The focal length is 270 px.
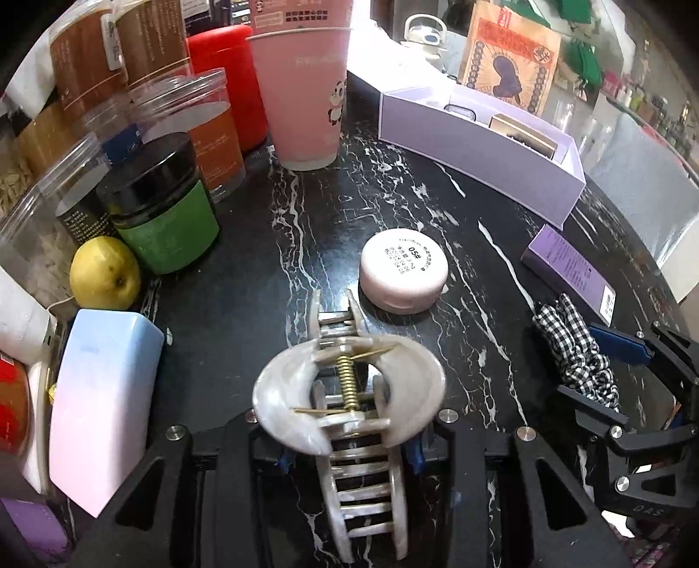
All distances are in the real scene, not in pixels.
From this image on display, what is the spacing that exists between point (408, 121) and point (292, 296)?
0.220 metres

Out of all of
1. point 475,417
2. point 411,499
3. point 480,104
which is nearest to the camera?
point 411,499

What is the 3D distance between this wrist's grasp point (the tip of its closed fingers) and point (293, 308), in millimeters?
45

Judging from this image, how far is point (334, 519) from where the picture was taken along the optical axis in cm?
7.7

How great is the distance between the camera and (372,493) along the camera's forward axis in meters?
0.083

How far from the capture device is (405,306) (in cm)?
13.6

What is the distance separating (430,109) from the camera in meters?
0.207

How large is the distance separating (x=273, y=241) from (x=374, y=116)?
278 millimetres

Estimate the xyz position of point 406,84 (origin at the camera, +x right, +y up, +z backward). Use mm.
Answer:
(70, 258, -247)

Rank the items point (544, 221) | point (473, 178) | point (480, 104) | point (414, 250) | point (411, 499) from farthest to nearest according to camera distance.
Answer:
point (480, 104), point (473, 178), point (544, 221), point (414, 250), point (411, 499)

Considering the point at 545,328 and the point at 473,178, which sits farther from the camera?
the point at 473,178

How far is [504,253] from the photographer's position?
17.6cm

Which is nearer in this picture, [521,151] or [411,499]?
[411,499]

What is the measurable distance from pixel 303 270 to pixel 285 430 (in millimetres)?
113

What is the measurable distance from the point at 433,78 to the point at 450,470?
44.8 cm

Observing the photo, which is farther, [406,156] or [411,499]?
[406,156]

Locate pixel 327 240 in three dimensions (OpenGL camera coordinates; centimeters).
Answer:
(-1.5, 3.7, -17.8)

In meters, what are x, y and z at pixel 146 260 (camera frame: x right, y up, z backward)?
(-0.134, 0.023, -0.140)

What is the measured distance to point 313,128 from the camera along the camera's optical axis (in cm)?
19.1

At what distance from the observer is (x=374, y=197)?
0.205 meters

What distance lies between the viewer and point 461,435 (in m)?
0.067

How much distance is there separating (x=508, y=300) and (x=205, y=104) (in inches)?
9.98

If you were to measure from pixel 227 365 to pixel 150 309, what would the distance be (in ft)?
0.252

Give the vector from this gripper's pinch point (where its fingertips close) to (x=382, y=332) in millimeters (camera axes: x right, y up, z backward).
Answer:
(18, 15, -11)

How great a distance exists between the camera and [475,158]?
0.216 m

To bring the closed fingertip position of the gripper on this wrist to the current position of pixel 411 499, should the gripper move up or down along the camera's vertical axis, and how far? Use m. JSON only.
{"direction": "down", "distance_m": 0.058}

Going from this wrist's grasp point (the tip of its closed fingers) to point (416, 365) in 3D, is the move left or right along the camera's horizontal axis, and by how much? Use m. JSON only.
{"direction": "right", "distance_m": 0.021}
